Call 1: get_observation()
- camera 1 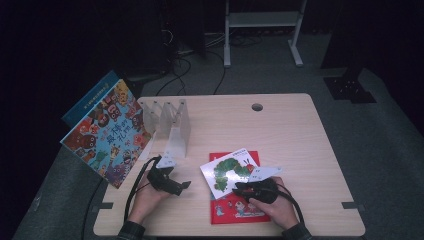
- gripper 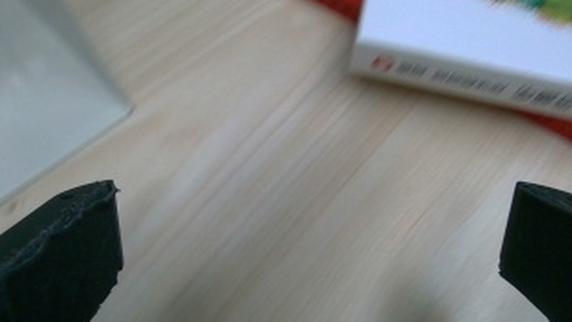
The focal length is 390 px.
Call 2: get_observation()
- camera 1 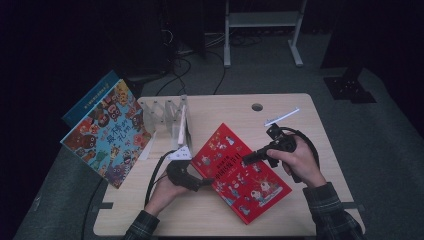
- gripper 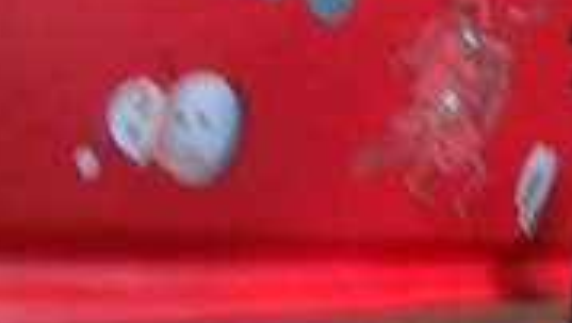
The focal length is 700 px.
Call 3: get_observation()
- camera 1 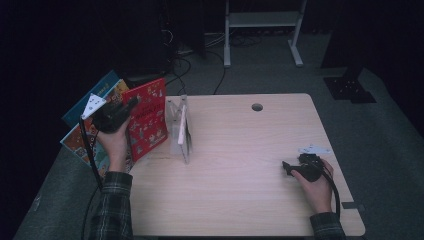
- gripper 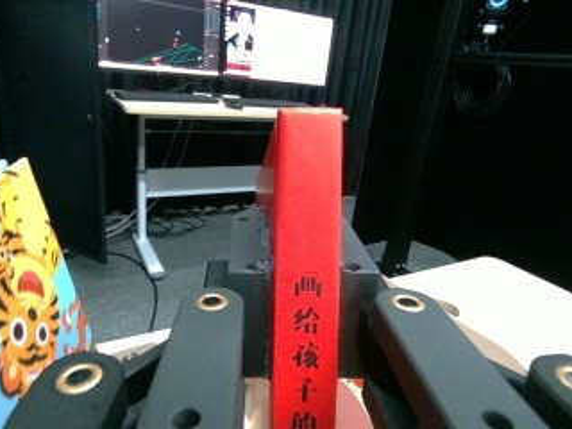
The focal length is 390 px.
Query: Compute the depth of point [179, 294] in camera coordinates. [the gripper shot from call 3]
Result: Maybe 1621mm.
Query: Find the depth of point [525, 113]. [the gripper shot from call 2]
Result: It's roughly 97mm from the lens.
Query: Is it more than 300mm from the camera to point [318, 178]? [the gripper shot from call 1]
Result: no
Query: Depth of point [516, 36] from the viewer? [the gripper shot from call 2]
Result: The camera is 92mm from point [516, 36].
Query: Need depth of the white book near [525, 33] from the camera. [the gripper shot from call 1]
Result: It's 134mm away.
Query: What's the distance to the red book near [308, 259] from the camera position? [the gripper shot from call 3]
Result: Maybe 72mm.
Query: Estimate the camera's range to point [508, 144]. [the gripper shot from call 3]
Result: Depth: 1503mm.
